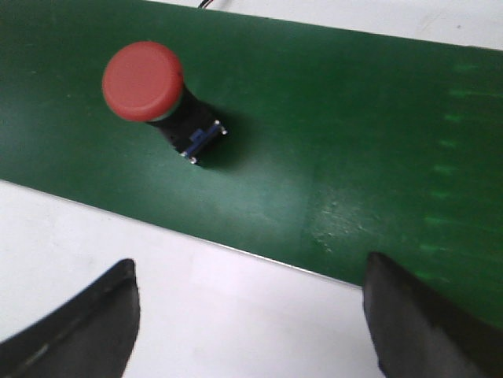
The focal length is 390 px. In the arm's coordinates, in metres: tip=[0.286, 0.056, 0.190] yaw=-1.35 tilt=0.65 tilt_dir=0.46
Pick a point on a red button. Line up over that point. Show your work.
Red button: at (144, 75)
Where the gripper would land: (301, 286)
Gap right in the picture ~ -0.049 m
Gap up in the picture ~ 0.086 m
Picture right, in the arm's axes = (cos(yaw), sin(yaw)) = (cos(-1.35), sin(-1.35)) = (0.219, -0.976)
Picture up, in the arm's axes = (-sin(yaw), cos(yaw)) = (0.976, 0.219)
Move = gap right * picture right + gap up * picture up = -0.049 * (0.219, -0.976) + 0.086 * (0.976, 0.219) = (0.073, 0.067) m
Goal = tip + move = (0.286, 0.056) + (0.073, 0.067) = (0.359, 0.123) m
Length of the move = sqrt(0.073**2 + 0.067**2) = 0.099 m
Lined up already (within 0.02 m)? 0.099 >= 0.02, so no
